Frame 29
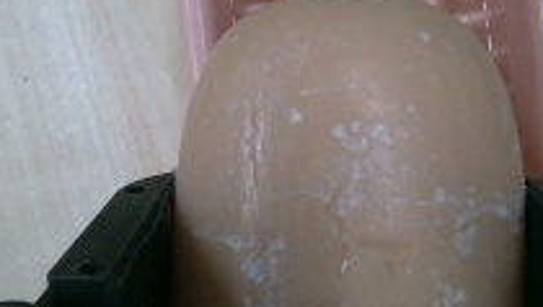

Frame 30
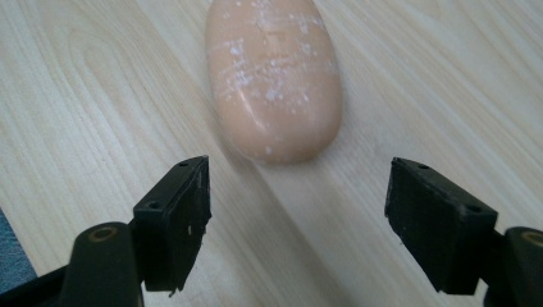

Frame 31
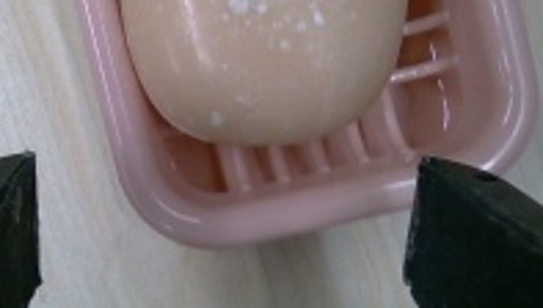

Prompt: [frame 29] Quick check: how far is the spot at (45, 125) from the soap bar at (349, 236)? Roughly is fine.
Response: Around 12 cm

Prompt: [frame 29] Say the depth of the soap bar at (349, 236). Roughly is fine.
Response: Around 7 cm

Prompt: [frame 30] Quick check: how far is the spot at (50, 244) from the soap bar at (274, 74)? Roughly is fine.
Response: Around 13 cm

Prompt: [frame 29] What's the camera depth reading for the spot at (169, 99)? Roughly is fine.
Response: Around 16 cm

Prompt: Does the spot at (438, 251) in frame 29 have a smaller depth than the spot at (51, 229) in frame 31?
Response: Yes

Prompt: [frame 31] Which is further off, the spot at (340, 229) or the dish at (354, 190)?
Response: The spot at (340, 229)

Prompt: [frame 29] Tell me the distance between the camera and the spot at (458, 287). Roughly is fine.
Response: Around 7 cm

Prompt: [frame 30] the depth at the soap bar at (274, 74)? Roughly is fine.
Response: Around 12 cm

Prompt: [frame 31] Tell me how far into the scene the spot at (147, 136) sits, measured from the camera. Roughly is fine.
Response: Around 12 cm

